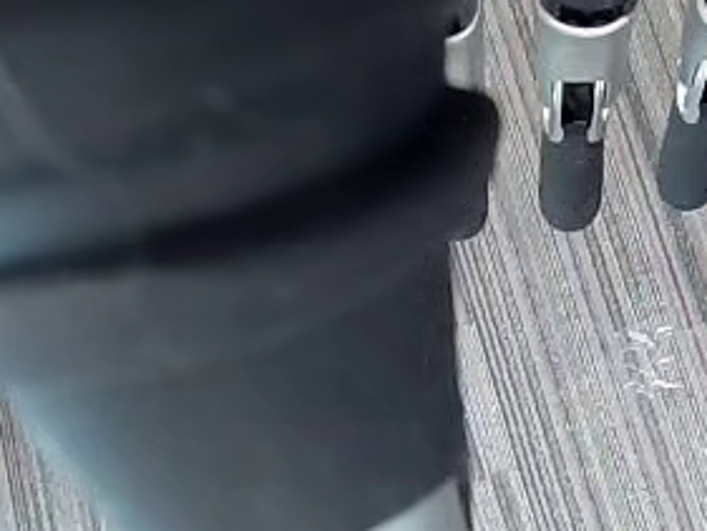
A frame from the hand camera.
Input: Given the surface at (512, 464) and the surface at (587, 21), return the one closer to the camera.
Output: The surface at (587, 21)
Input: The surface at (33, 522) is it farther from camera than the surface at (632, 393)? (yes/no)
Output: Yes
Input: Estimate the distance between the camera and the surface at (496, 305).
Output: 65.4 cm
Input: What's nearer the camera in this picture, the surface at (111, 262) or the surface at (605, 514)?
Output: The surface at (111, 262)
Input: Give an estimate of the distance between the surface at (632, 393) and the surface at (605, 514).
Output: 10.0 cm
